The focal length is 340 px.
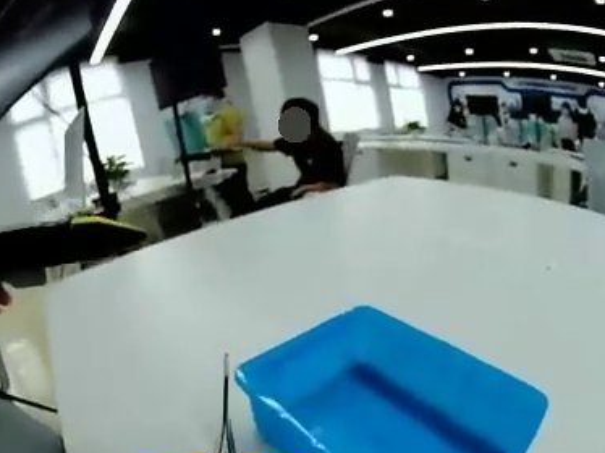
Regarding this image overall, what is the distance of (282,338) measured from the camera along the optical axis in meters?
0.321

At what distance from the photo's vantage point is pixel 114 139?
3705mm

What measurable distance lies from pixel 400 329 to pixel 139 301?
361 mm

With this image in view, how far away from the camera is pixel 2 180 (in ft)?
9.241

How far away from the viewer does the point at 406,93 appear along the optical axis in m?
6.374

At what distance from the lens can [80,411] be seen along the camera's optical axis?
0.217 m

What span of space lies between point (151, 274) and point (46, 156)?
3.876 meters

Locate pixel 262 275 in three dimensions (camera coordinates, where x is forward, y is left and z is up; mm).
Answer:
(478, 56, -70)

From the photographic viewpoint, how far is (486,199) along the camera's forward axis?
0.832 m

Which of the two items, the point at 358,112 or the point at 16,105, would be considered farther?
the point at 358,112

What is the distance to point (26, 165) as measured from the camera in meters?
3.005

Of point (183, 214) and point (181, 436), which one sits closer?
point (181, 436)

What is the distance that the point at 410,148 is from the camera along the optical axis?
10.770ft

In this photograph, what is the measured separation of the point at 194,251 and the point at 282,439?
1.617 ft

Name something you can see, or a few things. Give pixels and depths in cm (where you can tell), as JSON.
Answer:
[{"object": "tweezers", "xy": [228, 418]}, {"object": "container", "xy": [393, 426], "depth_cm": 19.9}]

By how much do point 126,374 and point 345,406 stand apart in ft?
0.680

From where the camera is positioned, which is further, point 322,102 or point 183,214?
point 322,102

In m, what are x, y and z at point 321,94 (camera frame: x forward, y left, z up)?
(4.366, -0.319, 1.769)
